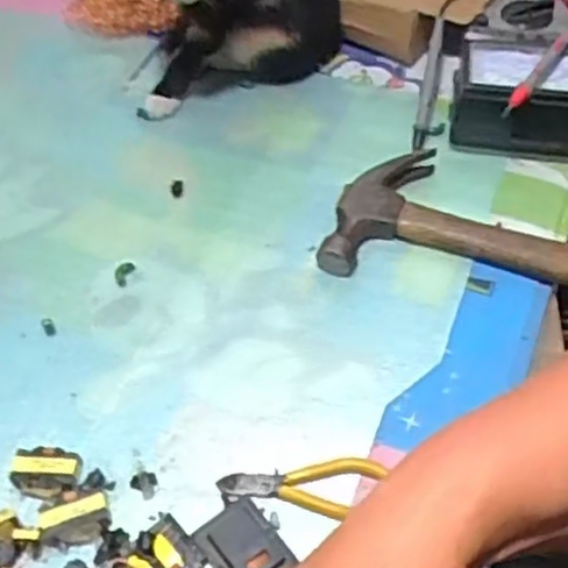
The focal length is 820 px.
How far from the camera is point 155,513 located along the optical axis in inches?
19.68

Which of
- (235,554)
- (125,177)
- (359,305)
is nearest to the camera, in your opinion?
(235,554)

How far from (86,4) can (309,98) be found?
0.797 feet

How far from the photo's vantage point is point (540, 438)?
0.960 feet

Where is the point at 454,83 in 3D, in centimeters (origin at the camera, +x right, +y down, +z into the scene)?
(14.7, -17.3, 70.5)

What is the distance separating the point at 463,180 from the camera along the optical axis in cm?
65.4

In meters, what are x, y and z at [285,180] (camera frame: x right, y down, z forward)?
(0.001, -0.085, 0.670)

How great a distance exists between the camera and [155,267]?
0.614 m

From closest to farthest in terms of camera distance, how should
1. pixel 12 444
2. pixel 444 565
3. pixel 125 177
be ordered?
pixel 444 565 < pixel 12 444 < pixel 125 177

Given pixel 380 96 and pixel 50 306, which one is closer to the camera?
pixel 50 306

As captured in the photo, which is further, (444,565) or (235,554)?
(235,554)

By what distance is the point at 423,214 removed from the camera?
0.614 meters

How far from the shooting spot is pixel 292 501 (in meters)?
0.502

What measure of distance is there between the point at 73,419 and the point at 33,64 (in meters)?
0.385

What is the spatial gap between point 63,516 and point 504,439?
300 millimetres

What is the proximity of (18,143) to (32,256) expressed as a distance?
12.6 centimetres

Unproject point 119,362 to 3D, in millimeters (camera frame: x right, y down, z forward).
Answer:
(-115, 55, 571)

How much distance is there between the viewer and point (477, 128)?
0.663m

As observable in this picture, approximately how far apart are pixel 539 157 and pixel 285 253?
224 mm

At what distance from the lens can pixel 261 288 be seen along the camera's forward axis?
1.969 ft

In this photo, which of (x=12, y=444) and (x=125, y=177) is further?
(x=125, y=177)

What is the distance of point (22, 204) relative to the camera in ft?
2.196

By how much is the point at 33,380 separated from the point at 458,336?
29.6cm
